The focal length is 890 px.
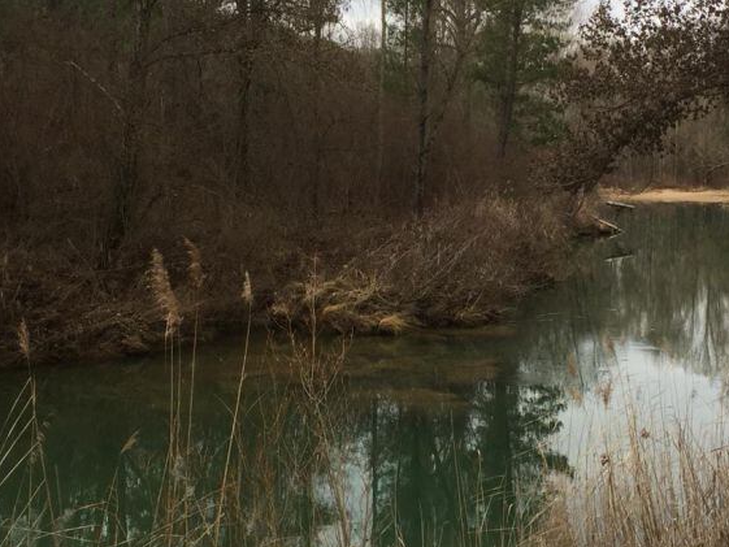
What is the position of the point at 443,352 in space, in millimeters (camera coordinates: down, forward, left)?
(1098, 12457, -1109)

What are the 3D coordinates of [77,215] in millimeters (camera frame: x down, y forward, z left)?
(-852, 13094, 4133)

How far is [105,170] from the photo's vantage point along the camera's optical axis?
13.4 m

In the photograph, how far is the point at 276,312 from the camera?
13.0m

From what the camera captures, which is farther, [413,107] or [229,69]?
[413,107]

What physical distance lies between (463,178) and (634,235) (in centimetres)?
888

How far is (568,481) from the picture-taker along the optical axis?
5646mm

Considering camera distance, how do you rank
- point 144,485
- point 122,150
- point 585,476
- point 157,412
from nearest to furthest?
point 585,476 → point 144,485 → point 157,412 → point 122,150

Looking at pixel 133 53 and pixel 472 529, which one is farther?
pixel 133 53

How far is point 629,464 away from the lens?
4942 millimetres

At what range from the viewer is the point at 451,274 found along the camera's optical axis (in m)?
14.4

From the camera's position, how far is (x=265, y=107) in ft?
61.7

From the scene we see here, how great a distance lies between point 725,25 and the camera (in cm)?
825

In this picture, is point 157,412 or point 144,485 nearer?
point 144,485

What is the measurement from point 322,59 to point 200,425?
10.2m

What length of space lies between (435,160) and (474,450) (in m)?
14.2

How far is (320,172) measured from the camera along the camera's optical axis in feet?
61.3

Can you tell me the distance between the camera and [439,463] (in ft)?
27.3

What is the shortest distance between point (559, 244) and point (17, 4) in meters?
12.2

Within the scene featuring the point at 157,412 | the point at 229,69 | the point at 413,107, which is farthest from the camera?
the point at 413,107

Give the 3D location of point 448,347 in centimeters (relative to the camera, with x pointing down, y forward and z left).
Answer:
(105, 1277, -121)

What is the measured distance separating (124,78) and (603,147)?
25.3 ft

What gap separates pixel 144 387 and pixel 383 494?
14.4 ft
